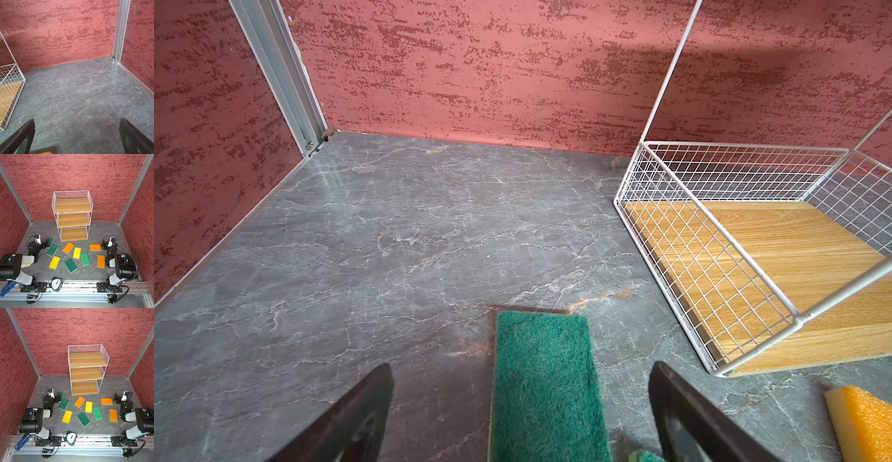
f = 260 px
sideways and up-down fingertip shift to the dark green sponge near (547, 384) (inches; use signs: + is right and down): [1, 3]
